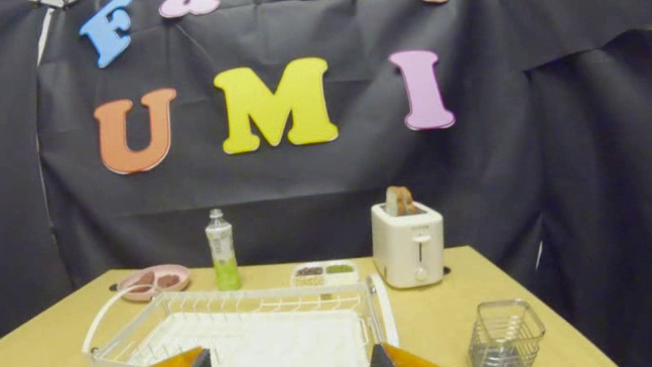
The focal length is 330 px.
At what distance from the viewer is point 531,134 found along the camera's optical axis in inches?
36.86

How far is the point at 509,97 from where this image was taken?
0.95 meters

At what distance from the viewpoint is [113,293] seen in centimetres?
67.6

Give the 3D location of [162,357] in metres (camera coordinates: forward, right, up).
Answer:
(0.382, -0.249, -0.300)

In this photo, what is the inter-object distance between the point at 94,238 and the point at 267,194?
0.67 meters

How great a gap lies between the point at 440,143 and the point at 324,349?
0.78 meters

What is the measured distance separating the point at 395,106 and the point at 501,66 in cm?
46.1

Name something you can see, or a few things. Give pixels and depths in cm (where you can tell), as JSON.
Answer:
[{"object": "wooden table", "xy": [44, 348], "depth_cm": 37.0}, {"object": "white wire dish rack", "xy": [246, 340]}, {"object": "white toaster", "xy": [408, 243], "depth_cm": 62.2}, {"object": "small metal wire basket", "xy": [505, 343]}, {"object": "pink dish", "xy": [153, 282], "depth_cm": 73.3}, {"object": "green bottle", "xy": [222, 250], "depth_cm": 69.2}]

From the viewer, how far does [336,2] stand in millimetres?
960

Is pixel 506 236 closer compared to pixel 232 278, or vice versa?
pixel 232 278

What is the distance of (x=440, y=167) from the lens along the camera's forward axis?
3.206ft

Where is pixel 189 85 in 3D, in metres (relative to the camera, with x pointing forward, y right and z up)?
(0.940, -0.424, 0.378)

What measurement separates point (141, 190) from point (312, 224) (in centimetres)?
57.0

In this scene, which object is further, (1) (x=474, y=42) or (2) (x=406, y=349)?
(1) (x=474, y=42)

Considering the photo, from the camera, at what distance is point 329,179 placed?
0.96 m

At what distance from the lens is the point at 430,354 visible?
0.39 metres

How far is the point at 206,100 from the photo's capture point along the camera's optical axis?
0.95 meters

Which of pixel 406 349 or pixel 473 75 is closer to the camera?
pixel 406 349
